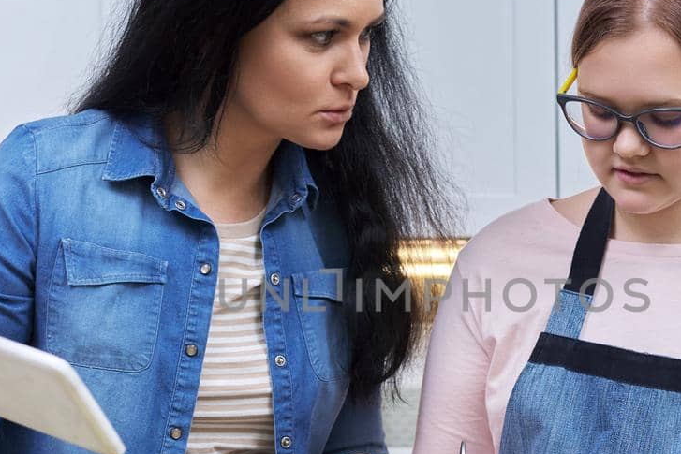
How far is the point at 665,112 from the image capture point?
127 cm

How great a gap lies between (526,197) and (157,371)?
43.8 inches

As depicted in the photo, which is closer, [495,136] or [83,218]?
[83,218]

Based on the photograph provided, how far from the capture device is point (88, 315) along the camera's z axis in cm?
137

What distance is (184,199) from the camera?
55.6 inches

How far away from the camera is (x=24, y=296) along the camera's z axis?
4.48 feet

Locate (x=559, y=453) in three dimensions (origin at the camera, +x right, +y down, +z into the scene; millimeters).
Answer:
(209, 216, 1337)

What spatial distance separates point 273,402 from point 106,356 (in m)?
0.17

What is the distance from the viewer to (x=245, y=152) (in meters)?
1.45

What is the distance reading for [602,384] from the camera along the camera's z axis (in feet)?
4.41

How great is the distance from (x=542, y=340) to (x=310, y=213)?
288 mm

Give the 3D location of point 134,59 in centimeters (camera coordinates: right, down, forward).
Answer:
(-20, -17, 143)

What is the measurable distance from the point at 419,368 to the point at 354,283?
1.27 meters

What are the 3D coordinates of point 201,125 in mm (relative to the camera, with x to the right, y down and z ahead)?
(-137, -100, 1429)

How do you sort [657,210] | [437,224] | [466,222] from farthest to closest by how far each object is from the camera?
[466,222] > [437,224] > [657,210]

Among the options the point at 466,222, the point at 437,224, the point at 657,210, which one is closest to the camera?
the point at 657,210

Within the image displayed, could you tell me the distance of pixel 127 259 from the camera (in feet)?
4.56

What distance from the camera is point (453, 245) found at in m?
1.70

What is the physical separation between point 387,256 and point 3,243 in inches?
15.6

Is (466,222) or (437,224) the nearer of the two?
(437,224)

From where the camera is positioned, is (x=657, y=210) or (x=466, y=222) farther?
(x=466, y=222)

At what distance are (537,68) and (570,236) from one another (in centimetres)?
98

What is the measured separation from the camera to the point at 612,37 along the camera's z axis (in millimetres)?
1310
